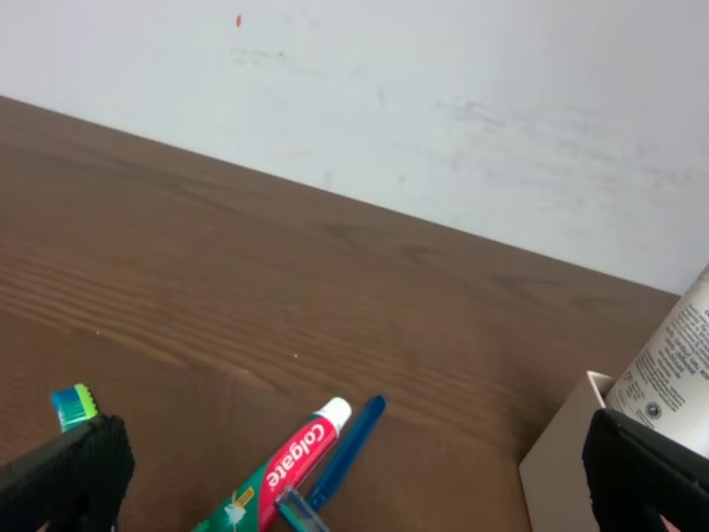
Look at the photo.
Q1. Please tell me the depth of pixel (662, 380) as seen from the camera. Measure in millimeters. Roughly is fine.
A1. About 227 millimetres

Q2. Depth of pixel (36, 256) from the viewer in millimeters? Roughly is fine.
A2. About 372 millimetres

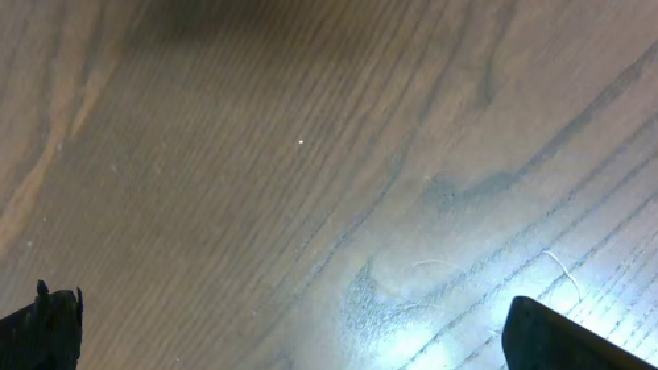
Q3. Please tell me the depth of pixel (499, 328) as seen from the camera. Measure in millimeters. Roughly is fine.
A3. About 236 millimetres

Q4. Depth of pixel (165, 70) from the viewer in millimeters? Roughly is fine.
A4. About 231 millimetres

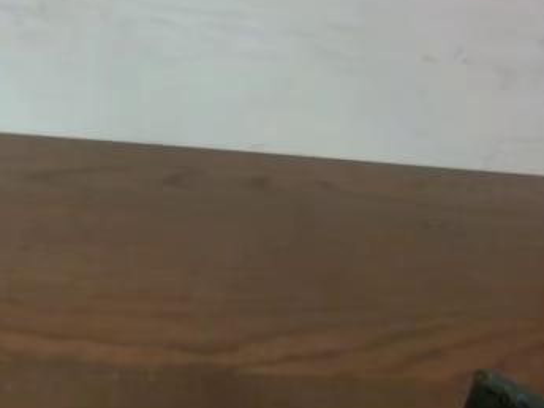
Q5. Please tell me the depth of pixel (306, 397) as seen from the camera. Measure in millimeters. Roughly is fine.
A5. About 312 millimetres

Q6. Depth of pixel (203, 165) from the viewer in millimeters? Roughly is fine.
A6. About 577 millimetres

